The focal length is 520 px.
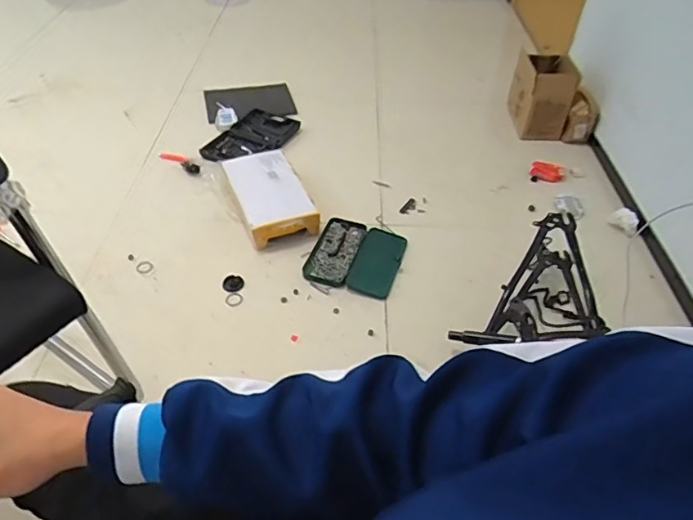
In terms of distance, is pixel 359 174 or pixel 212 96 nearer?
pixel 359 174

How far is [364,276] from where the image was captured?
4.673 ft

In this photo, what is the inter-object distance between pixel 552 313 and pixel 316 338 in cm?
61.1

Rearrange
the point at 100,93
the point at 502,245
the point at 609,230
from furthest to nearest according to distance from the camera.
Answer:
the point at 100,93
the point at 609,230
the point at 502,245

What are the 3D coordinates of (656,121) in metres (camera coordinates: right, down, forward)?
(0.659, -0.294, 1.099)

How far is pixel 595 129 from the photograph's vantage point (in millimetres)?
1867

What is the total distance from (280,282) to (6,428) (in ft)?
3.395

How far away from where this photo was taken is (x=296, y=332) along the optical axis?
129.0 centimetres

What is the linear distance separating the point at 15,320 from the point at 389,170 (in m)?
1.197

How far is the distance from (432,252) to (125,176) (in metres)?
1.010

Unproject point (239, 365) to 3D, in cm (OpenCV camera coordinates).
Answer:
(-25.1, 24.6, 122.8)

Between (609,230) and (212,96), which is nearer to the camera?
(609,230)

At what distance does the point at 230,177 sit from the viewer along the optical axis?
5.251ft

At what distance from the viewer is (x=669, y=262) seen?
132.6 centimetres

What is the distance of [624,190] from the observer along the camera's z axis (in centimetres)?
156.3

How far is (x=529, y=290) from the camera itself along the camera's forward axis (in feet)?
4.727

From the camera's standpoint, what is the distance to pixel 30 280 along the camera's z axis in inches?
30.75

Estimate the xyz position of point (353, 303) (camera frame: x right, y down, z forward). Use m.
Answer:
(0.018, 0.113, 1.353)

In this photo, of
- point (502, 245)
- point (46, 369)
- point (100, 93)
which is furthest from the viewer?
point (100, 93)

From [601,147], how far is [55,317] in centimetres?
160.3

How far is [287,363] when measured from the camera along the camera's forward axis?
1232 mm

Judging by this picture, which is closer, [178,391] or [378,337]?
[178,391]

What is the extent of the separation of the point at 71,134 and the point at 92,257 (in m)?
0.578
